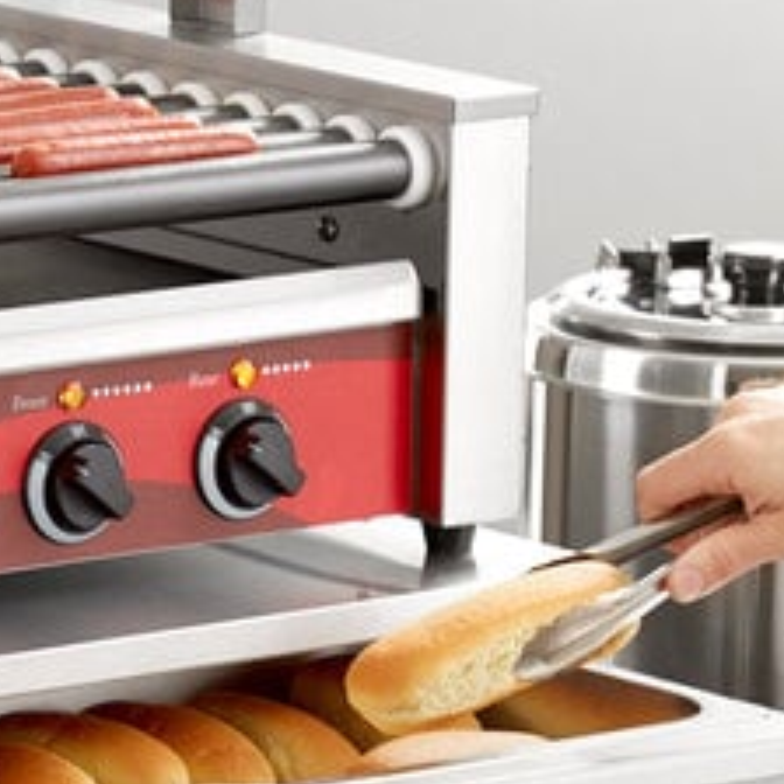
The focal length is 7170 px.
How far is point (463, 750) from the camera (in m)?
3.431
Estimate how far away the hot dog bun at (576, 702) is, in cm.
364.1
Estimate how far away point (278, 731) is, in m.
3.537
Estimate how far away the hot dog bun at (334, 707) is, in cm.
362.8
